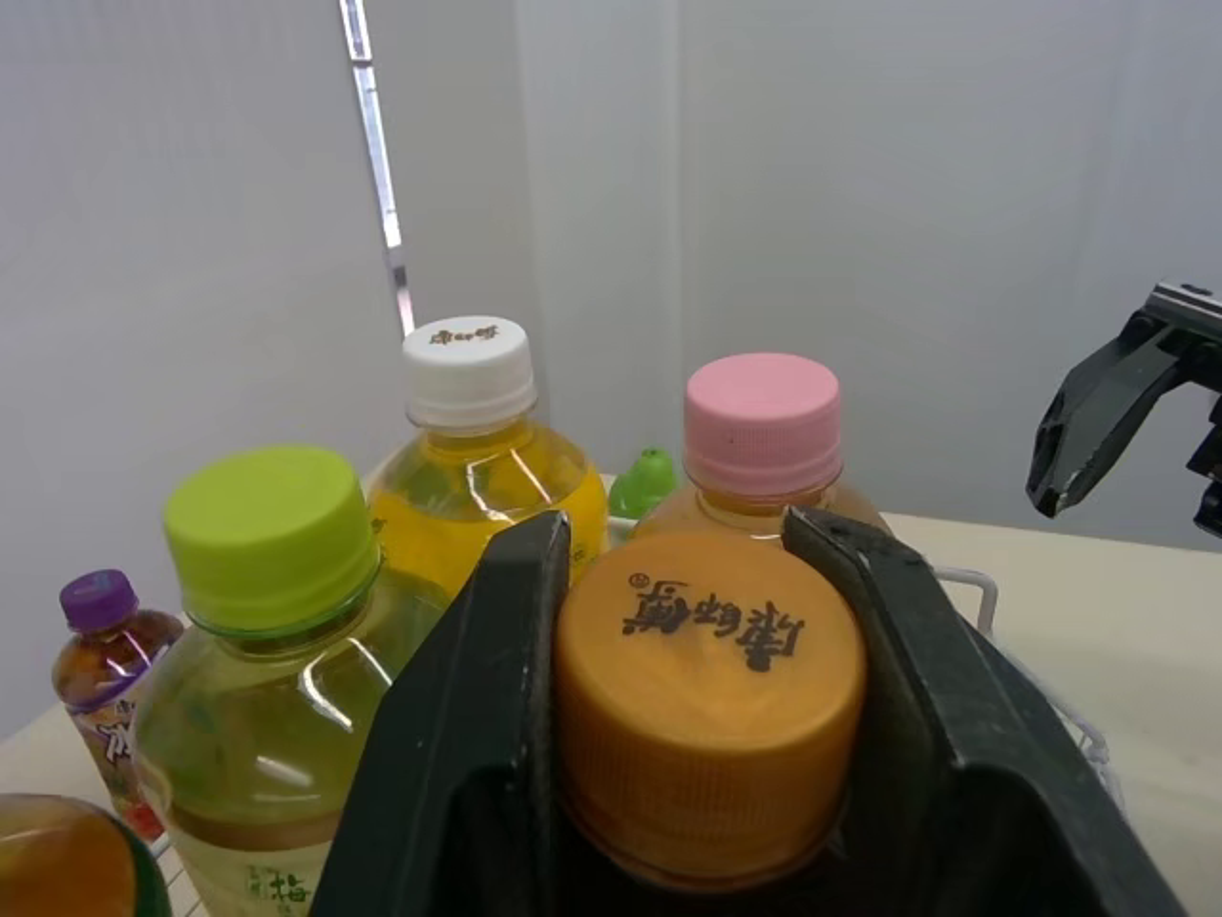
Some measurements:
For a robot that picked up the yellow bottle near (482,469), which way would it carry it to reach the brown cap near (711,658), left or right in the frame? right
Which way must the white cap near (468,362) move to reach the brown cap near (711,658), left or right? right
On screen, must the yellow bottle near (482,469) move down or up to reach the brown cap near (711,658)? down
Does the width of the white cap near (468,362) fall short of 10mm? No.
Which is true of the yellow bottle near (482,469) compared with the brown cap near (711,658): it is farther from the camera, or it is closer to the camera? farther
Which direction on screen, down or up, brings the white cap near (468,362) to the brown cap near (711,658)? down
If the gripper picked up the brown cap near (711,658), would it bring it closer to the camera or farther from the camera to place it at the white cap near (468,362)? farther
